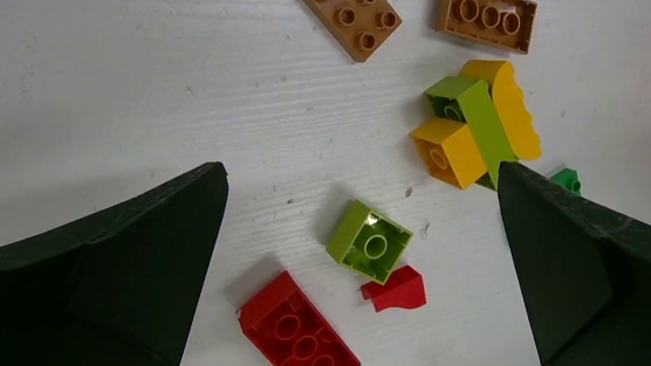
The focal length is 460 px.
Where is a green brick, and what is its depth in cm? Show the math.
Location: (367, 243)
Edge pixels: (337, 225), (397, 260)
Size in the image = sqrt((397 - 337)^2 + (260 - 225)^2) = 69 px
Actual size: about 3.6 cm
Depth = focal length * actual size / size in the image = 460 * 3.6 / 69 = 24.0 cm
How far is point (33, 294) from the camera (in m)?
0.07
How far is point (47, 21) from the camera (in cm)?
17.8
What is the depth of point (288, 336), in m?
0.22
